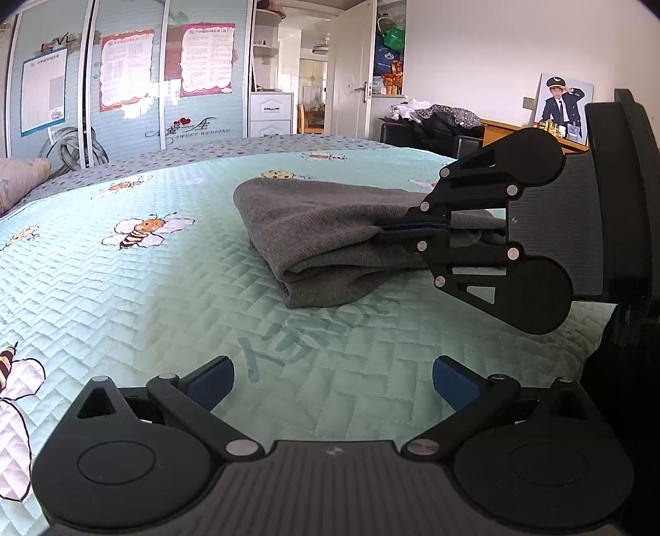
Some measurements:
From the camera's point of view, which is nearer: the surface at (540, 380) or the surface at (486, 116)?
surface at (540, 380)
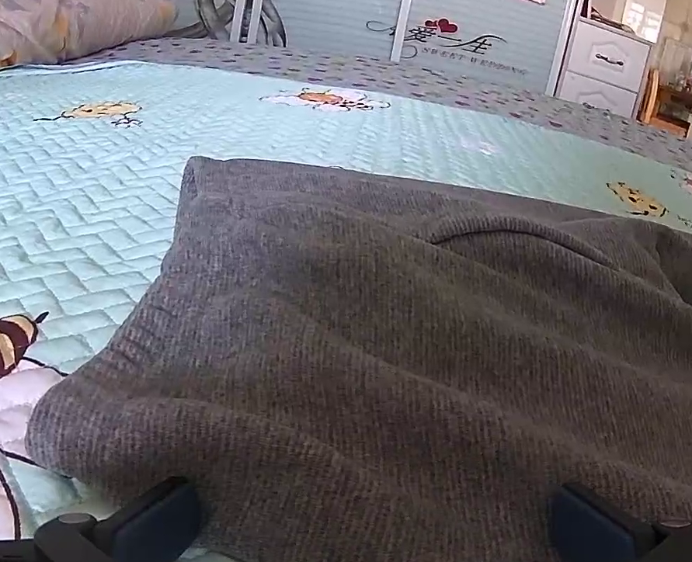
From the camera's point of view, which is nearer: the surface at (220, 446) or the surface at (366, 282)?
surface at (220, 446)
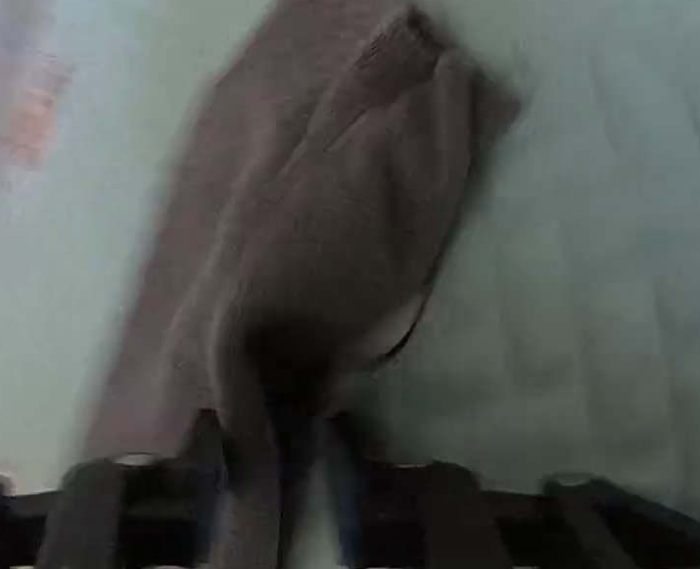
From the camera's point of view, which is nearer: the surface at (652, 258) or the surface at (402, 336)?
surface at (652, 258)
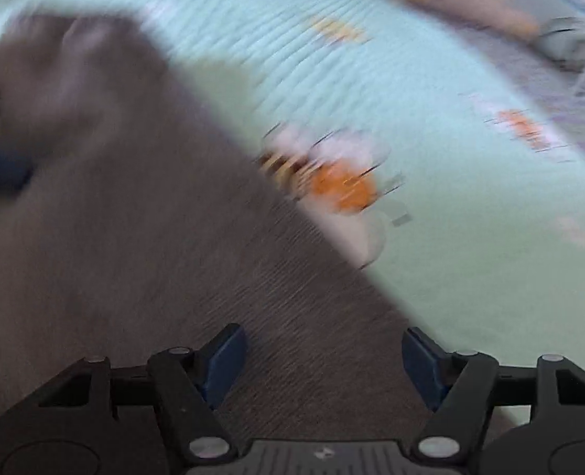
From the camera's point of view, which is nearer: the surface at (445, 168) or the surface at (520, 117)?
surface at (445, 168)
